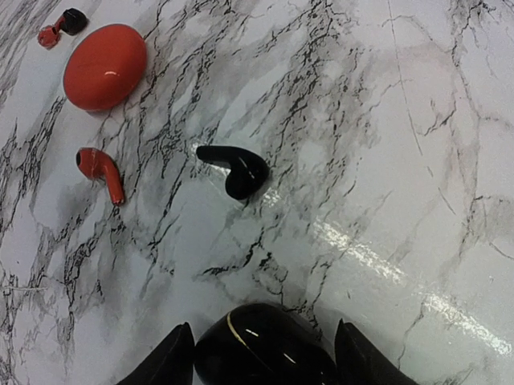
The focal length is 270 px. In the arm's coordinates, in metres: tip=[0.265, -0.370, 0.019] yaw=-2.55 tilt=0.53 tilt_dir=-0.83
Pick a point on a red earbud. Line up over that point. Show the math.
Red earbud: pixel (95, 164)
Spot straight below the gripper: (264, 339)
Gap right in the image ≈ -0.076 m
Gap up in the image ≈ 0.072 m
Image right, in the arm's axes = (cos(yaw), sin(yaw)) = (cos(-2.55), sin(-2.55)) = (-0.830, -0.558)
Image up, in the arm's axes = (-sin(yaw), cos(yaw)) = (0.558, -0.830)
Move = gap right · image right + gap up · image up = -0.076 · (-0.830, -0.558) + 0.072 · (0.558, -0.830) = (0.103, -0.017) m
Goal = tip + move = (0.265, -0.370) + (0.103, -0.017) = (0.368, -0.387) m
Length of the move = √(0.103² + (-0.017)²) = 0.104 m
Lined up already (within 0.02 m)? 0.104 ≥ 0.02, so no
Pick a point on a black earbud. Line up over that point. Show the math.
Black earbud: pixel (249, 174)
Spot straight below the gripper: (264, 339)
Gap right in the image ≈ -0.004 m
Gap up in the image ≈ 0.062 m
Image right, in the arm's axes = (cos(yaw), sin(yaw)) = (cos(-2.55), sin(-2.55)) = (-0.830, -0.558)
Image up, in the arm's axes = (-sin(yaw), cos(yaw)) = (0.558, -0.830)
Move = gap right · image right + gap up · image up = -0.004 · (-0.830, -0.558) + 0.062 · (0.558, -0.830) = (0.038, -0.049) m
Goal = tip + move = (0.265, -0.370) + (0.038, -0.049) = (0.303, -0.419) m
Length of the move = √(0.038² + (-0.049)²) = 0.062 m
Lined up already (within 0.02 m)? 0.062 ≥ 0.02, so no
